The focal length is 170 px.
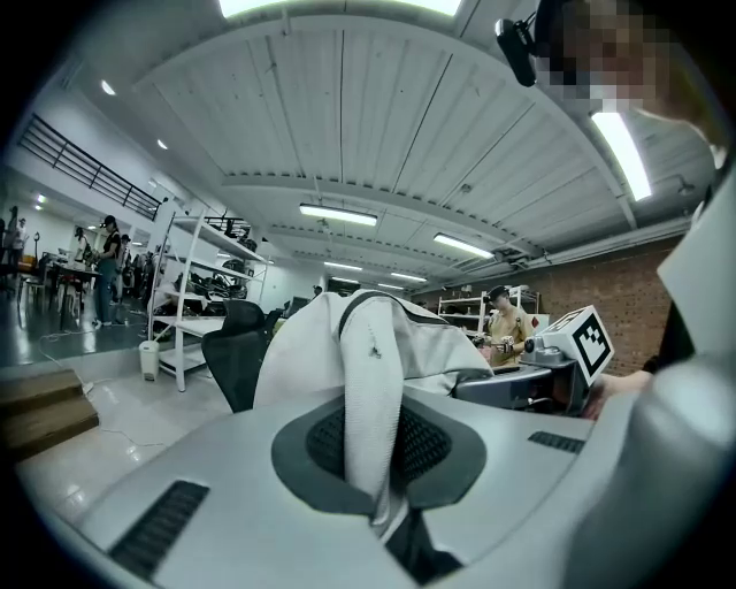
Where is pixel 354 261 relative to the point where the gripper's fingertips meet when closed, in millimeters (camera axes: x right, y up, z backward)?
(-494, 1134, -5346)

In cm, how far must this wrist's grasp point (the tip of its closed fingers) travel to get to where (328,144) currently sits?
243.3

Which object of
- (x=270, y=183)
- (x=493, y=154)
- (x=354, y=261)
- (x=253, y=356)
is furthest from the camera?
(x=354, y=261)

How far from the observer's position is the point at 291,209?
326.9cm

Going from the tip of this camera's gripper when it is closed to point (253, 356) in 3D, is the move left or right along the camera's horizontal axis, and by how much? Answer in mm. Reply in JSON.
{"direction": "left", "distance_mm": 736}

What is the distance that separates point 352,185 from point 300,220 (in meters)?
1.934

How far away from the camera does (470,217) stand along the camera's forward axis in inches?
99.81

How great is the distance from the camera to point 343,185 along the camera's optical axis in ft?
7.554

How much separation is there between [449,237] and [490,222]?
0.821 meters

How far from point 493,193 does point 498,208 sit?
14.79 inches

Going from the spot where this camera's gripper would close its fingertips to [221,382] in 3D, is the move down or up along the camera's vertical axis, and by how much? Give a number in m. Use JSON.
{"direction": "down", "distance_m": 0.377}

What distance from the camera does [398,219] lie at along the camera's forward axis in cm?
313.1

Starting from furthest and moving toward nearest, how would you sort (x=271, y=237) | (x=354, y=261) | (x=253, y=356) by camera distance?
(x=354, y=261) → (x=271, y=237) → (x=253, y=356)

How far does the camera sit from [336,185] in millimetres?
2291

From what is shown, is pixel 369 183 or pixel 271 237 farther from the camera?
pixel 271 237

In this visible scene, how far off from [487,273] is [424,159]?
143.34 inches

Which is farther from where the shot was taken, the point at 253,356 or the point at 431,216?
the point at 431,216

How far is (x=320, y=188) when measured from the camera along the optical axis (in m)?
2.257

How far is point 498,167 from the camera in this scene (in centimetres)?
145.6

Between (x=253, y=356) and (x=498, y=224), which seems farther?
(x=498, y=224)

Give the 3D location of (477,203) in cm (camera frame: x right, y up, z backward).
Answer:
(160.6, 138.4, -217.7)

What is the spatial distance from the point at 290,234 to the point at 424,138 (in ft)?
12.739

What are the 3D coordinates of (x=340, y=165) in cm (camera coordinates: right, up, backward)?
(-38.3, 172.4, -196.5)

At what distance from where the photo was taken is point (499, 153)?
4.186ft

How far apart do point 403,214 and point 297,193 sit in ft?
6.320

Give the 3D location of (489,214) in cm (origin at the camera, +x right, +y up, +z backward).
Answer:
(193.1, 131.6, -235.0)

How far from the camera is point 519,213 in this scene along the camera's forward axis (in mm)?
2071
